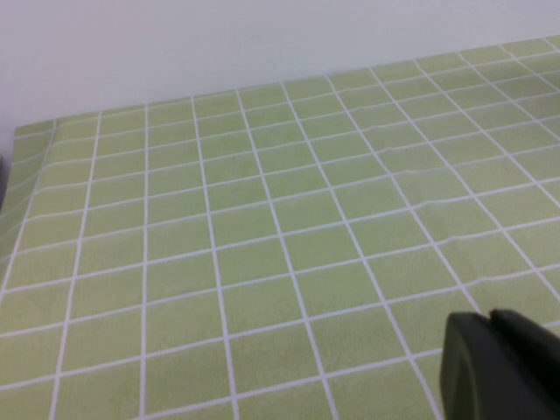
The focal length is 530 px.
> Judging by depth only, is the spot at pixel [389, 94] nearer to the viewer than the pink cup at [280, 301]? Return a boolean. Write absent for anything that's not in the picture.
absent
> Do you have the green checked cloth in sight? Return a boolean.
True
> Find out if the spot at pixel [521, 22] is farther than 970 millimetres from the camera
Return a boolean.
False
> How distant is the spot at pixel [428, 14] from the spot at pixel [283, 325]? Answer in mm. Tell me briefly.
About 419 millimetres.
